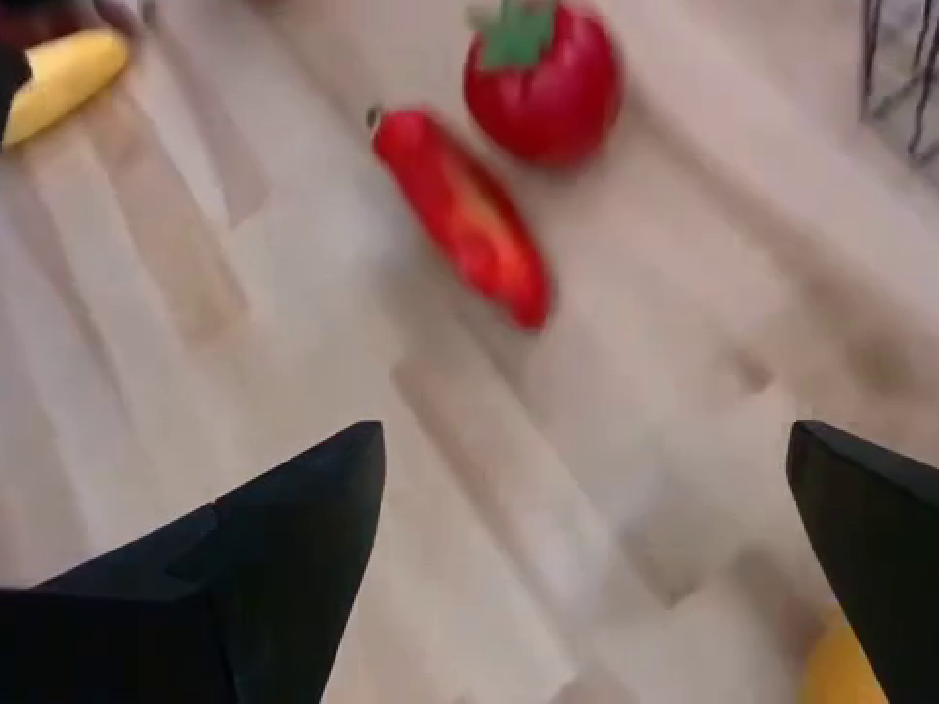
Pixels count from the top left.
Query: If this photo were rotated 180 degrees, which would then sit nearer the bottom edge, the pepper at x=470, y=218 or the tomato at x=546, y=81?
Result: the tomato
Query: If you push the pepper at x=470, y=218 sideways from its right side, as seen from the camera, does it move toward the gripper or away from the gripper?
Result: away from the gripper
